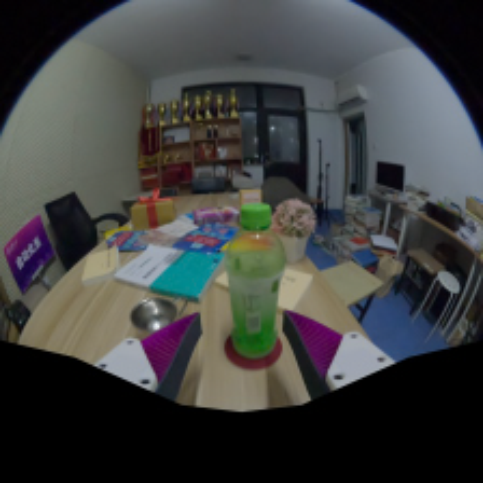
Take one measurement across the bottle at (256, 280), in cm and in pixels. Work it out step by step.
True size ≈ 5.1 cm
Edges: (229, 280), (279, 280)
Size in pixels = 279 − 229 = 50 px
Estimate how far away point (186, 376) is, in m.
0.21
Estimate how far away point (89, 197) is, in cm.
158.5
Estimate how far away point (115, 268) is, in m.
0.44
